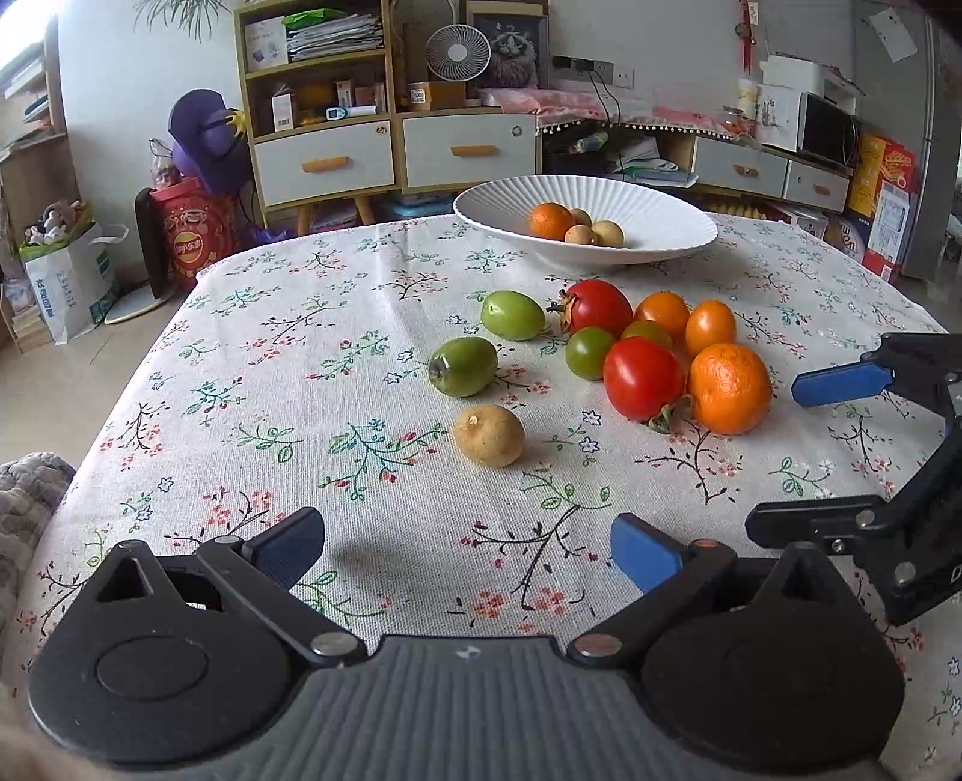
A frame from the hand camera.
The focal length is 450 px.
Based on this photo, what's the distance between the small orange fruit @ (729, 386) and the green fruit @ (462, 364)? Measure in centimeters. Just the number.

11.4

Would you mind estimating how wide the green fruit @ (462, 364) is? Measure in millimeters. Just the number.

31

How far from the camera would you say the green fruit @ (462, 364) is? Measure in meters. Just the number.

0.194

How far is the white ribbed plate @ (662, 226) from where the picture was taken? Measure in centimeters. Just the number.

32.4

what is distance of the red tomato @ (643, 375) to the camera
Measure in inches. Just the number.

6.8

